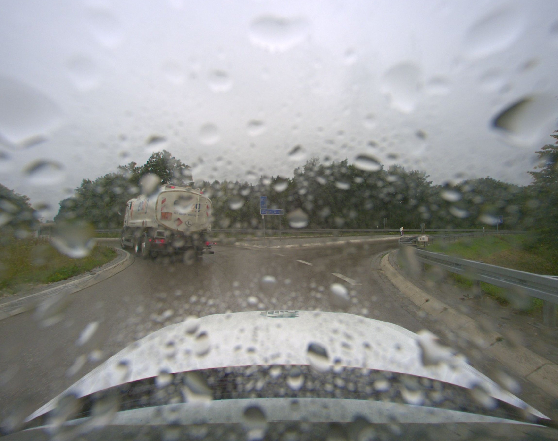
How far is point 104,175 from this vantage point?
47362 mm

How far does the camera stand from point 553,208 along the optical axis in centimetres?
662

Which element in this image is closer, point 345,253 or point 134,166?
point 134,166

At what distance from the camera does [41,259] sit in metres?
7.61

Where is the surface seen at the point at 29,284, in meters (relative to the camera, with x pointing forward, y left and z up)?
(5.02, 5.38, -1.37)

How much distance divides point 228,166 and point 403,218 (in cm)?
4487

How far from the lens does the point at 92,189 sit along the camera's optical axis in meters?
45.2

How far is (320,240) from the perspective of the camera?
63.5ft

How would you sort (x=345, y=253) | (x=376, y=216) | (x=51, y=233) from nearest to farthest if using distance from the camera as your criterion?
(x=345, y=253) < (x=51, y=233) < (x=376, y=216)

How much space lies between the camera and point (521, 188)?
722 centimetres

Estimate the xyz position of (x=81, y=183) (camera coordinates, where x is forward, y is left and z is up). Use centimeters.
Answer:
(5068, 4293, 800)

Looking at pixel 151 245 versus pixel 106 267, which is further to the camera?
pixel 151 245

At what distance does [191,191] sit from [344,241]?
542 inches

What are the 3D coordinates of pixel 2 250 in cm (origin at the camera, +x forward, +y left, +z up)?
(710, 847, -91)

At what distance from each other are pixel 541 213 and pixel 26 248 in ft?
53.7

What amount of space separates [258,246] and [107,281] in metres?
12.0

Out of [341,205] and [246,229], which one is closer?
[246,229]

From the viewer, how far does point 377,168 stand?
40593 mm

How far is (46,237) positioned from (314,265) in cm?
1419

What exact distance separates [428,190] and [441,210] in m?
9.75

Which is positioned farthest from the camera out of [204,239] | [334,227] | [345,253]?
[334,227]

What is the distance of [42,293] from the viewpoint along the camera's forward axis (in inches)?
177

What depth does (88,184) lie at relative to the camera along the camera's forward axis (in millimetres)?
51829
